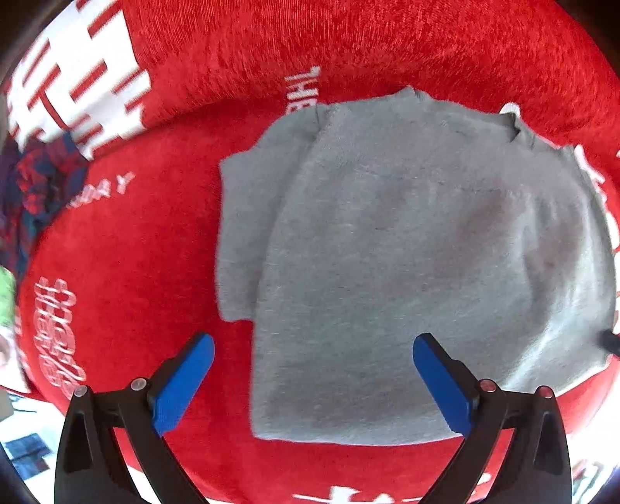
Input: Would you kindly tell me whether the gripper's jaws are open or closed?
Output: The gripper's jaws are open.
Input: Estimate the distance from the camera to pixel (226, 229). I need it in cm.
Output: 20.9
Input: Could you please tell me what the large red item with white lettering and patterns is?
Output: A red blanket
Input: Based on this photo, what's the distance between pixel (422, 72) and pixel (228, 419)? I need it in cm.
Output: 41.2
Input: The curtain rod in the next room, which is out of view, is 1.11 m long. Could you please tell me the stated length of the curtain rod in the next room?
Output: 1.11 m
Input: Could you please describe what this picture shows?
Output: A gripper with blue pads on its two fingers is positioned over a grey garment lying on a red fabric with white lettering and patterns.
